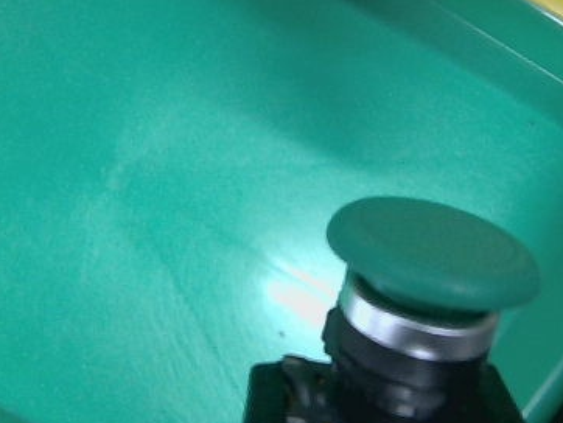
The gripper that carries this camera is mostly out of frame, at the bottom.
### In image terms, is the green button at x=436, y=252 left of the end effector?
Nope.

